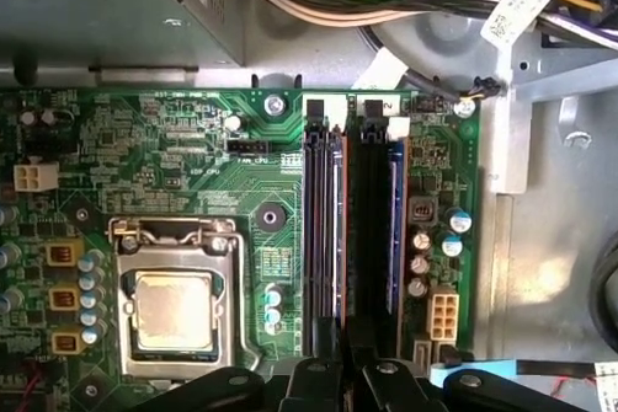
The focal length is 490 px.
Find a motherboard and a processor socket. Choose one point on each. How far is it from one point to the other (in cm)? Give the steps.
Motherboard: at (120, 244), depth ≈ 19.1 cm
Processor socket: at (174, 305), depth ≈ 19.2 cm
Offset in the image plane ≈ 3.2 cm
Depth offset = 19.2 - 19.1 = 0.1 cm
Total distance = √(offset in the image plane² + depth offset²) = √(3.2² + 0.1²) = 3.2 cm
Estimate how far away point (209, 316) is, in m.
0.193
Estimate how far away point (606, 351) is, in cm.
21.3
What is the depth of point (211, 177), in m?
0.189
